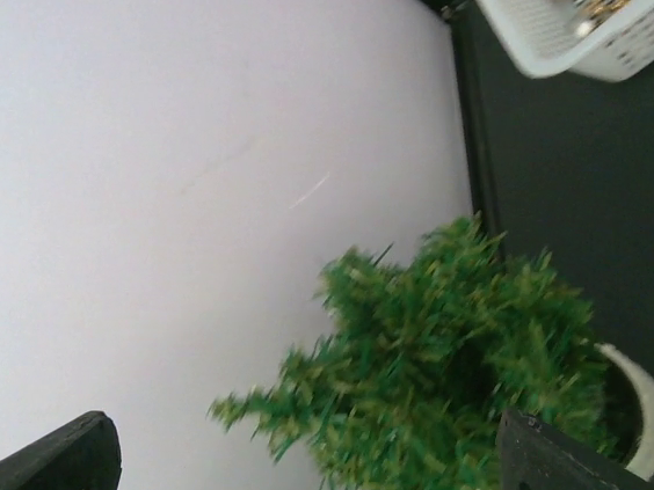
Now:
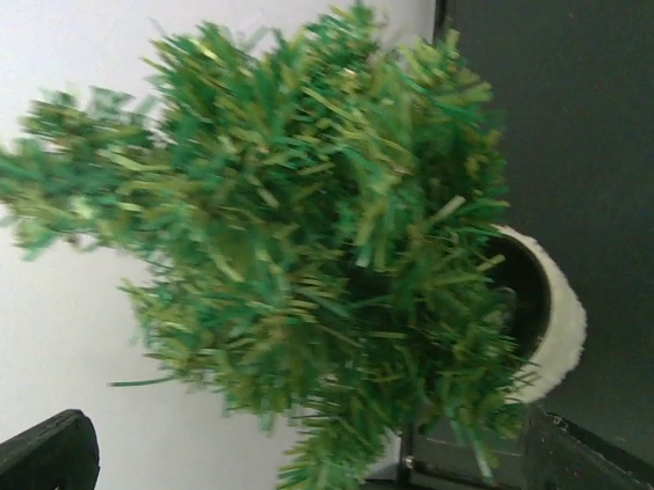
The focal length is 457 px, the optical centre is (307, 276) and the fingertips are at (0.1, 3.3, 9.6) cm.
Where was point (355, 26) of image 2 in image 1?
[463, 241]
